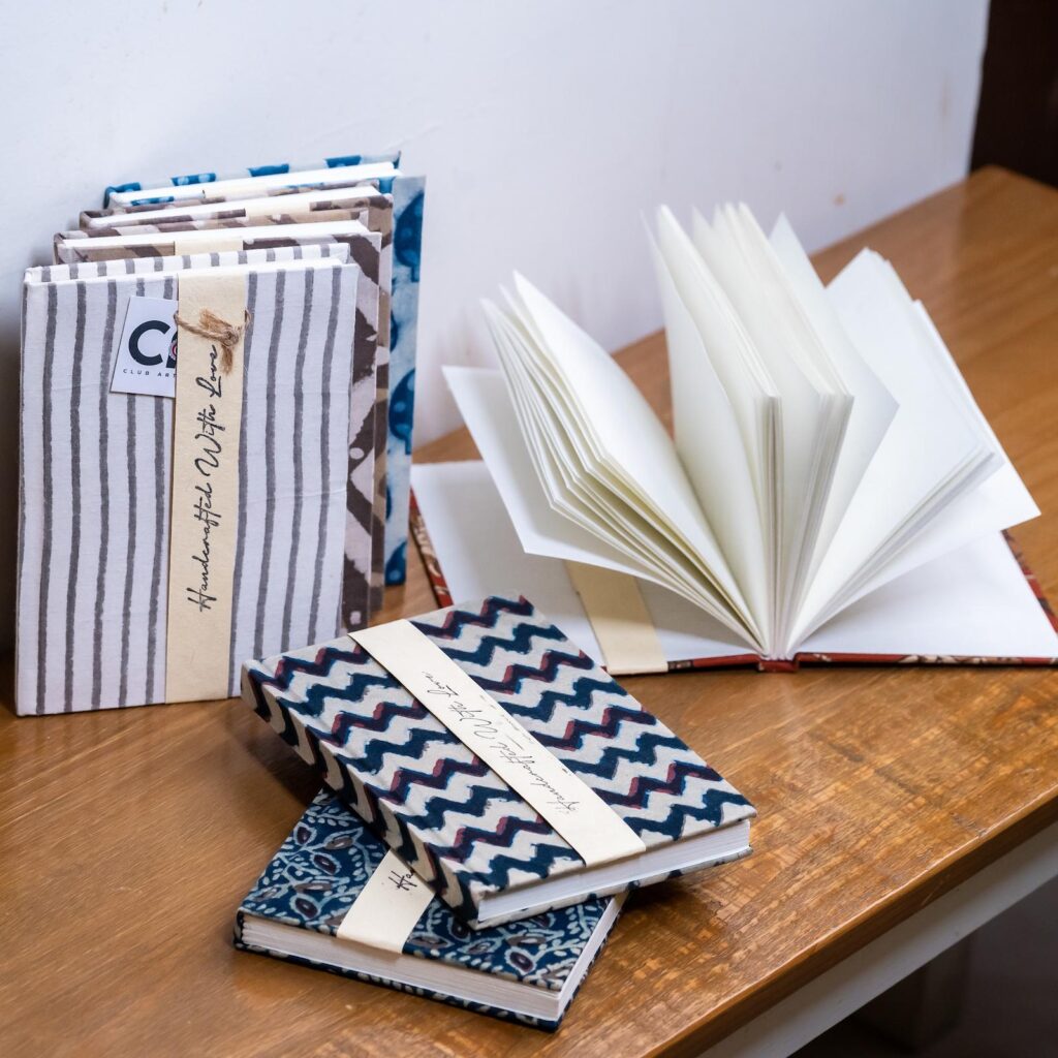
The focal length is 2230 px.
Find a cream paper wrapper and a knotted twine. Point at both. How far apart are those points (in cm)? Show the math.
Cream paper wrapper: at (204, 493), depth ≈ 87.5 cm
Knotted twine: at (217, 334), depth ≈ 85.0 cm
Offset across the image ≈ 6.1 cm
Depth offset = 87.5 − 85.0 = 2.5 cm
Distance = √(offset across the image² + depth offset²) = √(6.1² + 2.5²) = 6.6 cm
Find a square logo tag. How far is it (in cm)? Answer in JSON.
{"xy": [147, 349], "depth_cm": 84.2}
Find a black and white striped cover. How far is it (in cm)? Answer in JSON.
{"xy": [130, 480], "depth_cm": 86.4}
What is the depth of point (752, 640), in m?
0.95
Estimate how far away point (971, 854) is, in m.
0.85
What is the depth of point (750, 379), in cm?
90.3
